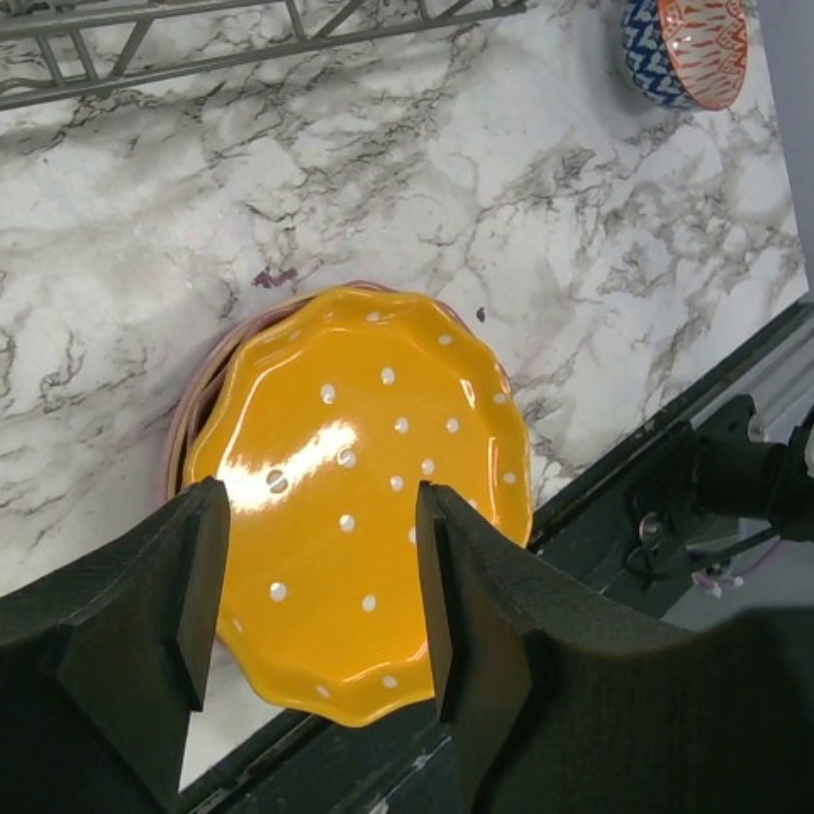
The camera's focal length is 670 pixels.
### my fingertips and the orange white-dotted scalloped plate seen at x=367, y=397, less than 0.22 m apart?
[A] No
[B] Yes
B

